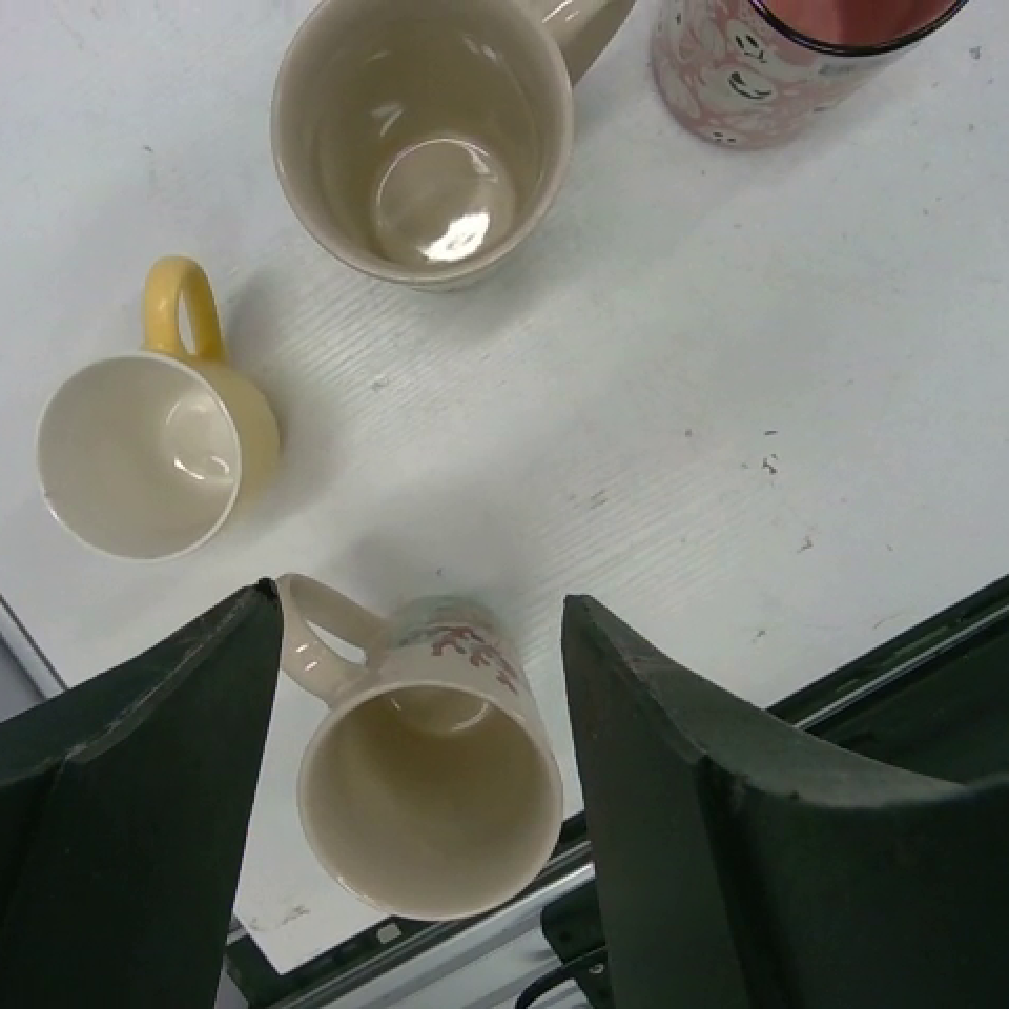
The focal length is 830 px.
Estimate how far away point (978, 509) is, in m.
0.39
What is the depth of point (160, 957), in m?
0.09
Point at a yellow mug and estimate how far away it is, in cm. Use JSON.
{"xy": [156, 440], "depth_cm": 37.9}
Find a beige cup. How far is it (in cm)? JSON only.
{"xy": [421, 116], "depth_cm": 33.5}
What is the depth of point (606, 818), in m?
0.11
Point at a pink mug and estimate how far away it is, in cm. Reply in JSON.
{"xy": [749, 72], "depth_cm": 29.0}
